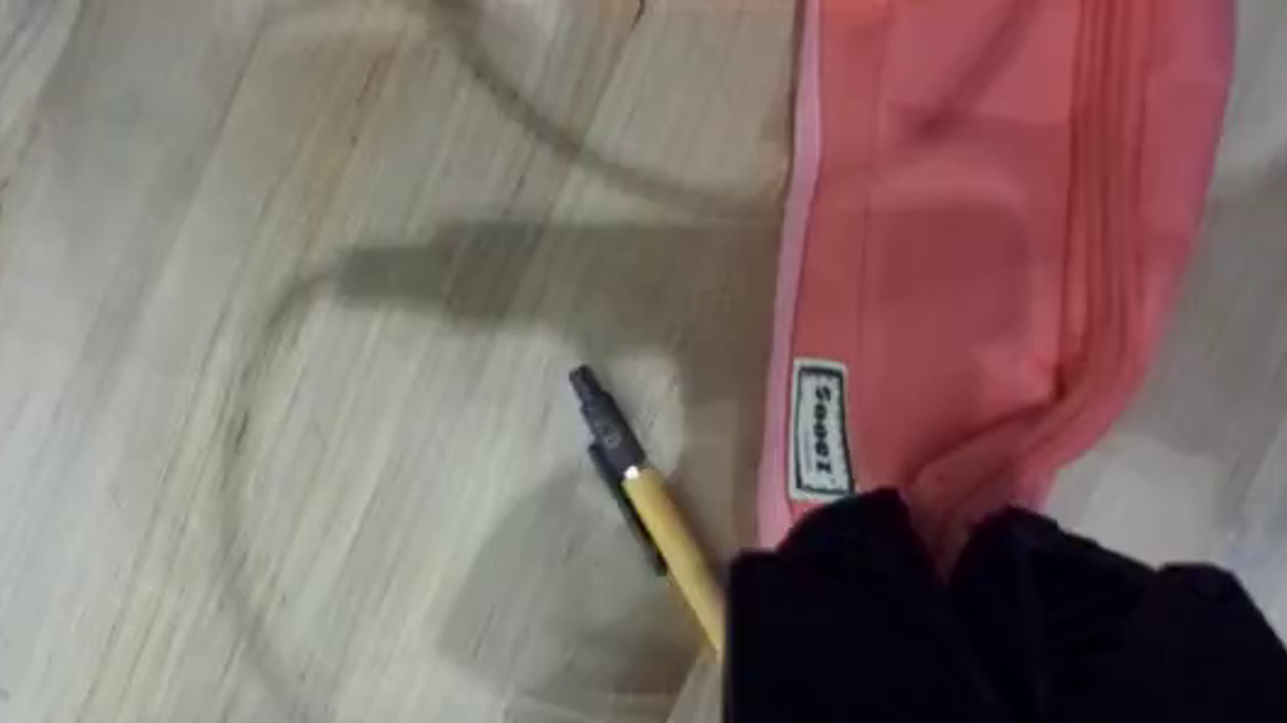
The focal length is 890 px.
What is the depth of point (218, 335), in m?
0.250
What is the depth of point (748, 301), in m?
0.260
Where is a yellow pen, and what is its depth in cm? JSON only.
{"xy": [655, 516], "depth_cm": 25.4}
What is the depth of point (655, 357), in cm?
25.9
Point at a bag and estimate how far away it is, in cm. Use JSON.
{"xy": [985, 223], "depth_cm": 20.4}
